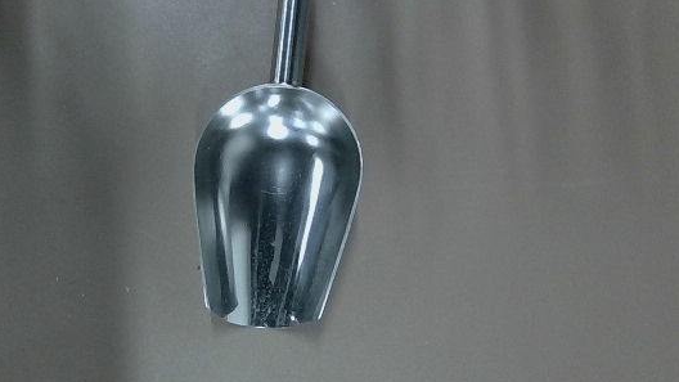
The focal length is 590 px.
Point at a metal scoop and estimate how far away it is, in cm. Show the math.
Pixel: (277, 152)
Edge pixels: (210, 120), (346, 120)
Span in the image = 346 − 210 = 136 px
Real span ≈ 7.7 cm
Distance from the camera = focal length × real span / span in the image = 590 × 7.7 / 136 = 33.4 cm
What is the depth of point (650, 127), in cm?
39.8
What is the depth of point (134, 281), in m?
0.37
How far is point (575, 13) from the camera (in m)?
0.40
